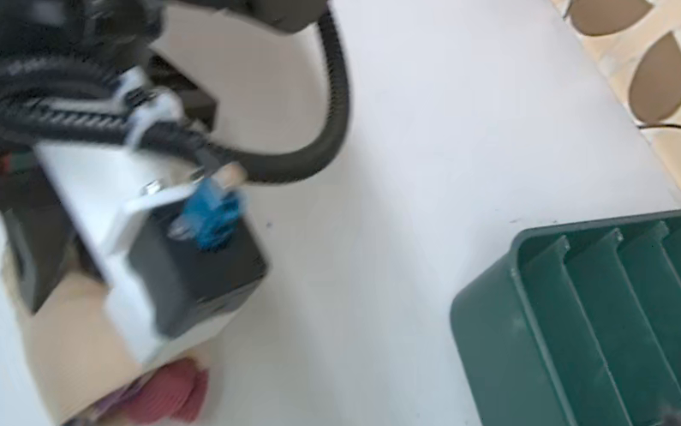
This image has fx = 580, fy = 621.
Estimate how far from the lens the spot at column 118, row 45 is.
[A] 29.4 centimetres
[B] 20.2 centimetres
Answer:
[B]
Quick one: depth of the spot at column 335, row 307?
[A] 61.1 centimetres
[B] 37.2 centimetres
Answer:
[B]
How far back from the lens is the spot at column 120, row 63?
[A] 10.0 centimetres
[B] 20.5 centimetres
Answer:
[B]
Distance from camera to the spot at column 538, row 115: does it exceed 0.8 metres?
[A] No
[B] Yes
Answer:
[A]
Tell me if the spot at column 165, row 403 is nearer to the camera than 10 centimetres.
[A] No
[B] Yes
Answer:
[A]
